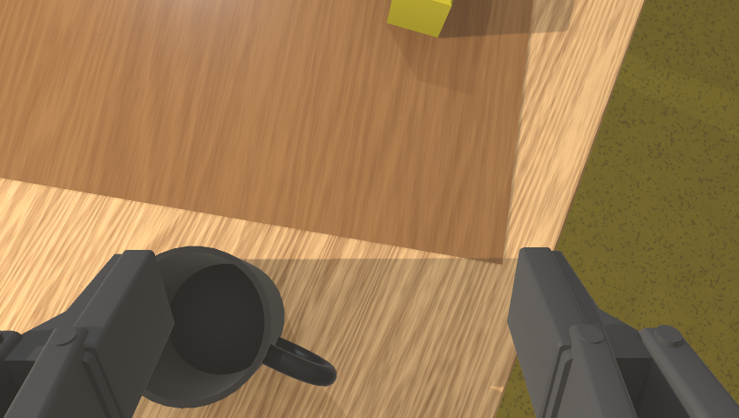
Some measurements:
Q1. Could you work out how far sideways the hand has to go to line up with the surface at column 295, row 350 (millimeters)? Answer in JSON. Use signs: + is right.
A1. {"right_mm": -34}

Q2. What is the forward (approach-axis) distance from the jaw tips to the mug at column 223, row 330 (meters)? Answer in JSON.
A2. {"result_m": 0.119}

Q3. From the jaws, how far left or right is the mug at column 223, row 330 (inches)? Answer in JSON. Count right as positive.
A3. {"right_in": -3.1}

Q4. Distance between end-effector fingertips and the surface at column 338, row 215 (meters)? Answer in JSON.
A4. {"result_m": 0.195}

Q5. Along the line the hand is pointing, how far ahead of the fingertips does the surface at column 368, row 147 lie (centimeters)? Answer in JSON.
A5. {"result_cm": 20.4}

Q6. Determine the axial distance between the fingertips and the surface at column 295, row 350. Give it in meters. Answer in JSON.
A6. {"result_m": 0.100}

